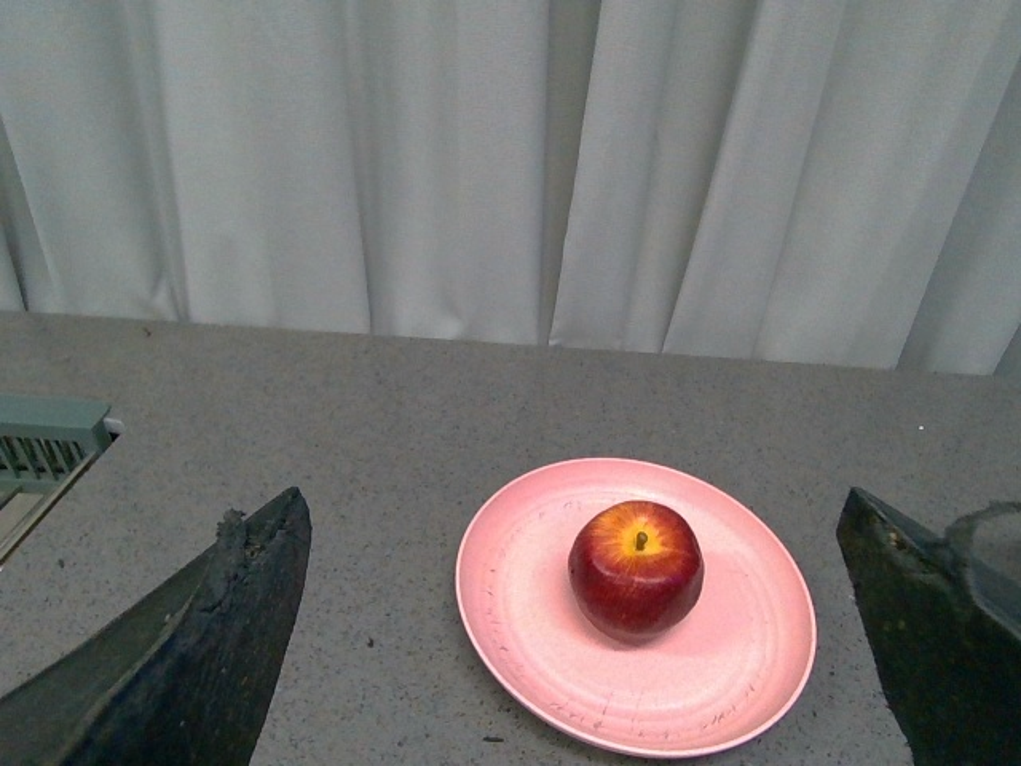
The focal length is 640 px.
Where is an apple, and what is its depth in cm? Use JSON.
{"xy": [635, 567], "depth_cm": 36.2}
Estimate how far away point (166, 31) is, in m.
0.56
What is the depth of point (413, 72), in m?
0.57
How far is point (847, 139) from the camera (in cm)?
58.3
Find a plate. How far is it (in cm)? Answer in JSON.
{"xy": [718, 679], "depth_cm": 37.9}
